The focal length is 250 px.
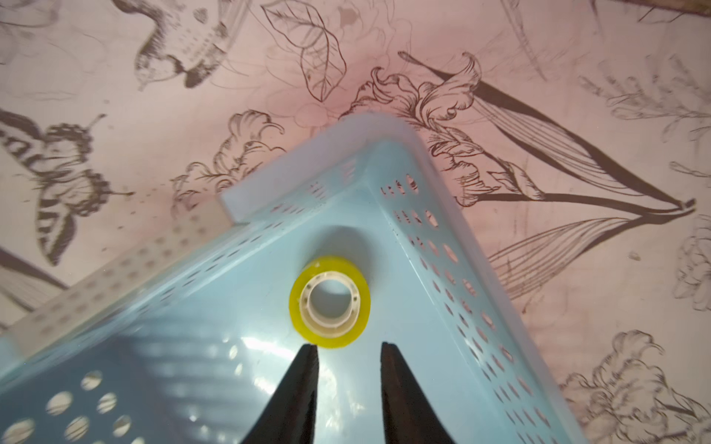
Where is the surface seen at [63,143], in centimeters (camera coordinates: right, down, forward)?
(-18.0, -4.4, 15.7)

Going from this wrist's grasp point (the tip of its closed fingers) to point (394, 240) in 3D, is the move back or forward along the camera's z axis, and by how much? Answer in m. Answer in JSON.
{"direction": "forward", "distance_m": 0.071}

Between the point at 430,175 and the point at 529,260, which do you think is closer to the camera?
the point at 430,175

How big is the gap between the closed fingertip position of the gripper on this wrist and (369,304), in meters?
0.054

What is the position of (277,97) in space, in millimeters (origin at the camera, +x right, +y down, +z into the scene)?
(-46, -72, 160)

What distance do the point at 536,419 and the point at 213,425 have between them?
18.8 centimetres

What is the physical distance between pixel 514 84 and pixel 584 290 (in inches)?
5.51

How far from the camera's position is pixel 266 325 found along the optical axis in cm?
16.5

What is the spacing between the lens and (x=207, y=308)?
16.3 cm

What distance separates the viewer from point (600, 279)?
0.566 feet

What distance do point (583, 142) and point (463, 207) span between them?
9.1 centimetres

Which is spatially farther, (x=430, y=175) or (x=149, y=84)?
(x=149, y=84)

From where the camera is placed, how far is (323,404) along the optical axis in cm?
16.9

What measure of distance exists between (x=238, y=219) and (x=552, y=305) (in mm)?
206

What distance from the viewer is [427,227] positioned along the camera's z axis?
106mm

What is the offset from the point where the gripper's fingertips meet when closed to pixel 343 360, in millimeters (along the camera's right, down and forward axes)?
(-5, 39, 74)

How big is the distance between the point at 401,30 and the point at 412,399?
18.5cm

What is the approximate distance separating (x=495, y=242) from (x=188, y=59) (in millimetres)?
228

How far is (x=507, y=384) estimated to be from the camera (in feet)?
0.395

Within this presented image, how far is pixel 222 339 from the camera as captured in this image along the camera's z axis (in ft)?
0.539

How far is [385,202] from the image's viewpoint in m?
0.155

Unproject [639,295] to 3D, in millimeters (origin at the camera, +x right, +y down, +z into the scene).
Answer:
(203, 50, 174)

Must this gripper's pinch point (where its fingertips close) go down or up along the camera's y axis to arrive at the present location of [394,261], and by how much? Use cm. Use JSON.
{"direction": "up", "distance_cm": 2.4}

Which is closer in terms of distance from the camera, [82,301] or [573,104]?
[82,301]

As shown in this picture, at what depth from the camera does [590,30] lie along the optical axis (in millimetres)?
164
